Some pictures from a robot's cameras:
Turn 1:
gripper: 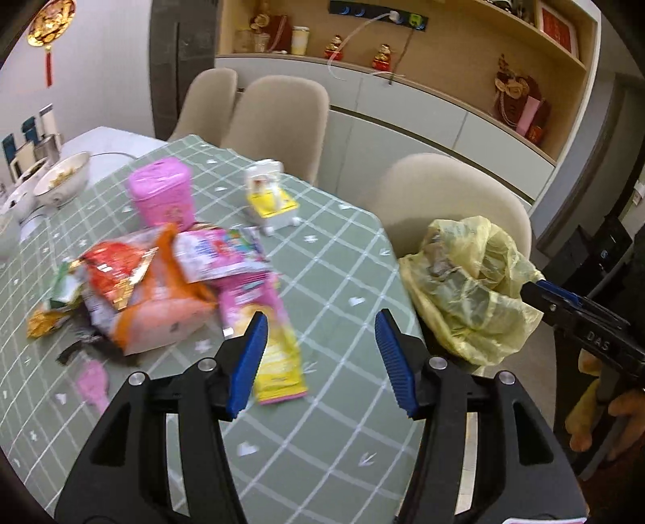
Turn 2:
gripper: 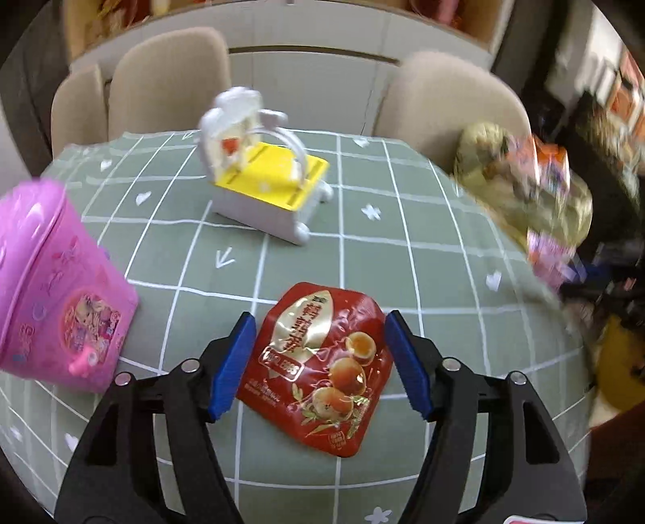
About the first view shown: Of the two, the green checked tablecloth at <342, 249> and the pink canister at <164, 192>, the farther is the green checked tablecloth.
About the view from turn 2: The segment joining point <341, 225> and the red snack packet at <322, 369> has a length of 9.5 cm.
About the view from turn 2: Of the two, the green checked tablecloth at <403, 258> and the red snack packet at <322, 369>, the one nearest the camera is the red snack packet.
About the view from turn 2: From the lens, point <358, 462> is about 8.6 cm away.
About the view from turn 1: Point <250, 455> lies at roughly 15.6 cm from the camera.
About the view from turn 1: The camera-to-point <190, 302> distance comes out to 19.3 cm.
